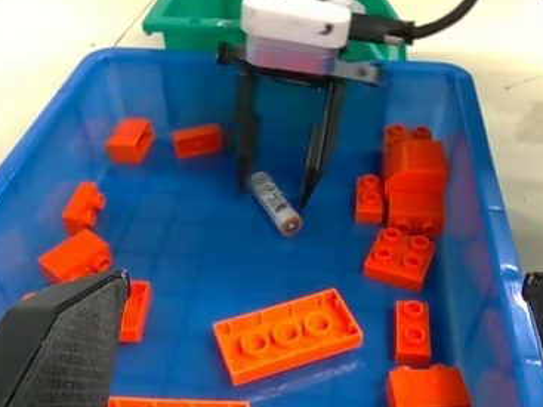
[INFO] 3D distance between pixel x=524, y=74 and pixel x=534, y=114: 6.9 centimetres
[INFO] d(the battery near x=275, y=203, pixel x=122, y=108): 12.9 centimetres
[INFO] the battery near x=275, y=203 depth: 32.0 centimetres
[INFO] pixel x=534, y=114 distance from viewpoint: 43.5 centimetres
[INFO] closer to camera (pixel x=284, y=45 vs pixel x=122, y=108): pixel x=284, y=45
